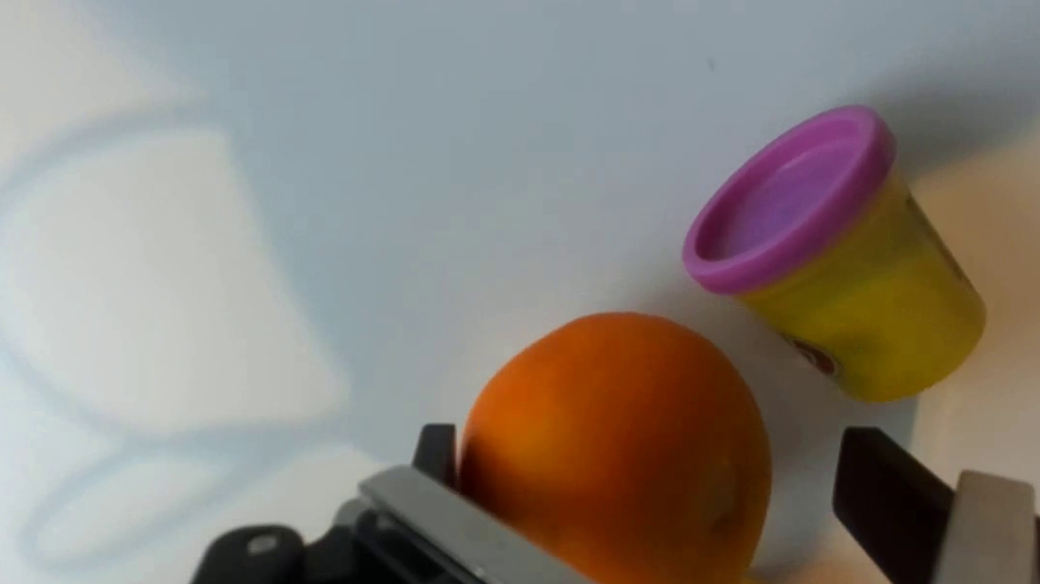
[request] What length does the purple-lidded modelling-dough tub have?
[reply] 6.7 centimeters
[request] Estimate the distance that separates the orange seen at (620, 415) and the desk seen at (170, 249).
[reply] 14.1 centimeters
[request] Please report the distance between the lens and the desk.
[reply] 20.5 centimeters
